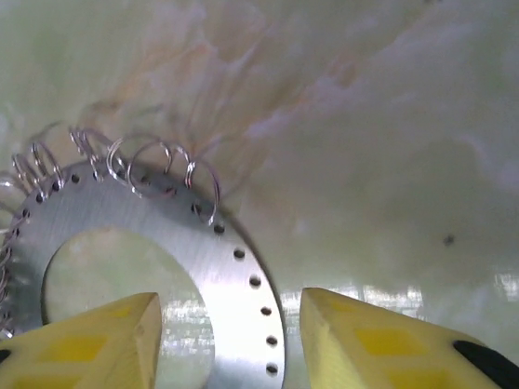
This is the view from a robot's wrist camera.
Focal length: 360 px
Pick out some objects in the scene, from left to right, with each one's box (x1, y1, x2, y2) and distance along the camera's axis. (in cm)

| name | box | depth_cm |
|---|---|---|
| metal ring plate | [7, 161, 285, 389] | 13.6 |
| silver wire ring | [12, 154, 47, 198] | 16.4 |
| silver wire ring | [31, 140, 64, 188] | 16.1 |
| silver wire ring | [69, 127, 112, 181] | 15.1 |
| silver wire ring | [184, 158, 220, 226] | 13.6 |

